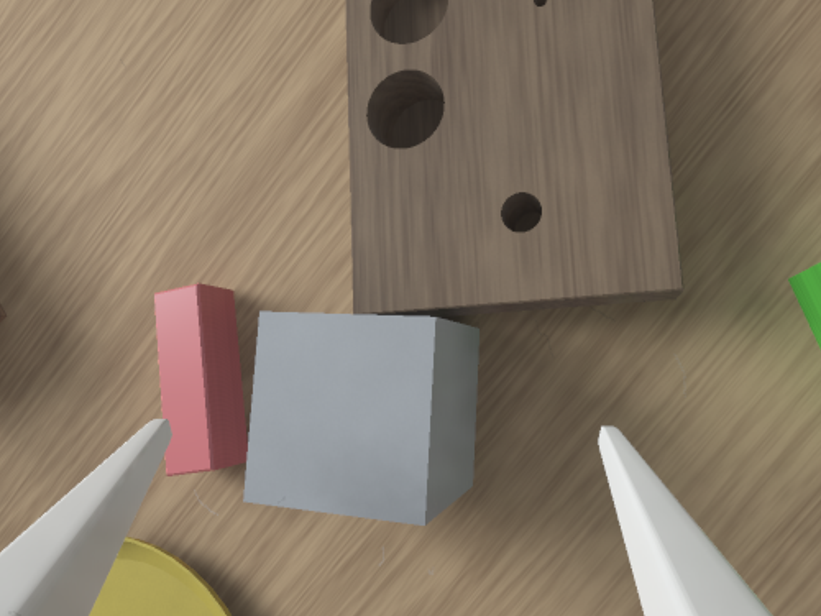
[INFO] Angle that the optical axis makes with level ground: 70°
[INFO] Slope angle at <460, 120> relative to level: 0°
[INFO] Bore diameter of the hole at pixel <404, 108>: 26 mm
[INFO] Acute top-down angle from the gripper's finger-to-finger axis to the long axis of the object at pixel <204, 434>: 80°
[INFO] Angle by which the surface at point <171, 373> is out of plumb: 90°
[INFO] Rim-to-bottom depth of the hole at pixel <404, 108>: 23 mm
